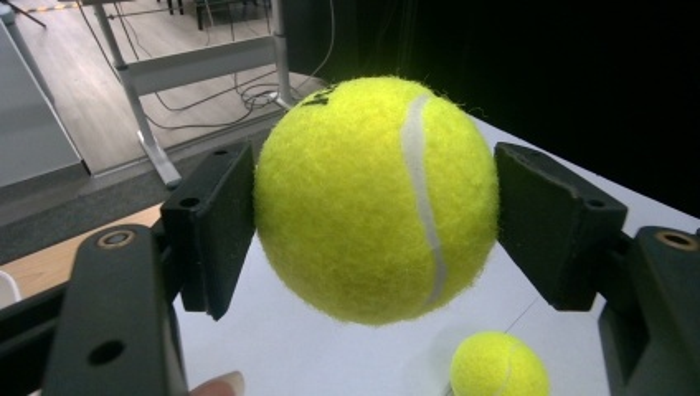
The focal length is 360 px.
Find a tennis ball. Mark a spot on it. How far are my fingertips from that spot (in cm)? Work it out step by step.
Where the fingertips would meet: at (365, 182), depth ≈ 10.8 cm
Tennis ball: at (497, 367), depth ≈ 24.2 cm
Ahead = object depth - fingertip depth = 24.2 - 10.8 = 13.4 cm
Right of the fingertips ≈ 9.6 cm
Down from the fingertips ≈ 12.0 cm
Distance = √(ahead² + right² + down²) = √(13.4² + 9.6² + 12.0²) = 20.4 cm
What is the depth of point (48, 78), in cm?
240.9
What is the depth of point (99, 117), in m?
2.010
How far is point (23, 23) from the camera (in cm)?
330.6
